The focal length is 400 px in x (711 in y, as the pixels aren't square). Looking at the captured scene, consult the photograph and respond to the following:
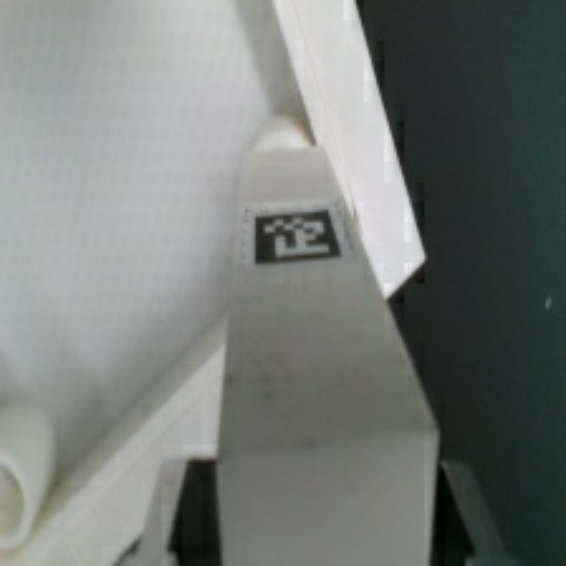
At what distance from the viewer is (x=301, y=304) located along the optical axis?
85 millimetres

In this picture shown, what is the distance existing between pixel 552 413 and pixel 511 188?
0.271 ft

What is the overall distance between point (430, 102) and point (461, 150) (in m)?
0.021

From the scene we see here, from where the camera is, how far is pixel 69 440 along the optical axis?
0.723ft

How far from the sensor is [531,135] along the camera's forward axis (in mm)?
197

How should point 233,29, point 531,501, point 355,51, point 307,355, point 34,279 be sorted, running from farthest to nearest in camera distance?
point 531,501 > point 34,279 > point 233,29 > point 355,51 > point 307,355

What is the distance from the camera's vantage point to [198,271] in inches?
7.99

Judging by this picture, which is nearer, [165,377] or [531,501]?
[165,377]

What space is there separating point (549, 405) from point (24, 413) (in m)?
0.288

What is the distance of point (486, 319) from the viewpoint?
21.5 cm

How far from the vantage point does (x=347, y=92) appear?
0.163 meters

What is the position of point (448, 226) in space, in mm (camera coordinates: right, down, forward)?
(83, -15, 205)

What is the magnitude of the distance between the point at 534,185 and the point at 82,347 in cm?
23.6

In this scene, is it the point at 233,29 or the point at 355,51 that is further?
the point at 233,29

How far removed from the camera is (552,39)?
0.615 ft

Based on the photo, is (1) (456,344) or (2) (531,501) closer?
(1) (456,344)

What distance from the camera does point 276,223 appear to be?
114 mm

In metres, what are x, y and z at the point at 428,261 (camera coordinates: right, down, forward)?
(0.074, -0.005, 0.208)

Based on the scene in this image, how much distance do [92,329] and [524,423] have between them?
239mm

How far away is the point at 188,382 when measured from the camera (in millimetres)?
187

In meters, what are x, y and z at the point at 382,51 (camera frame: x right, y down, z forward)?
(0.045, -0.060, 0.187)

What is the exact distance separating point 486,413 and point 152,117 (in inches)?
7.84

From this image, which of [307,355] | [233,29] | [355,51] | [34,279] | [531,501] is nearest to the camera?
[307,355]
